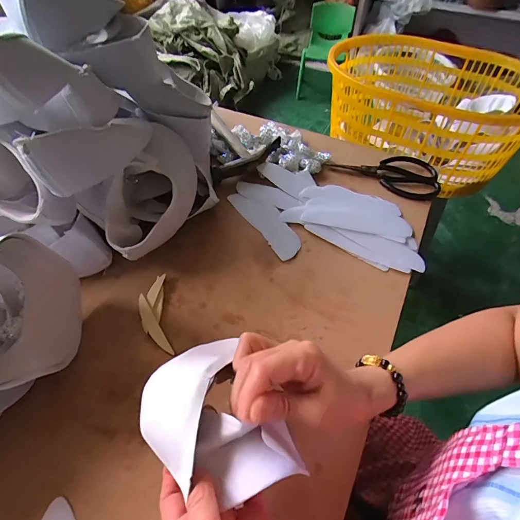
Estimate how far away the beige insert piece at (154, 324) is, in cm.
38.1
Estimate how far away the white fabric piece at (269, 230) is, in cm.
50.5
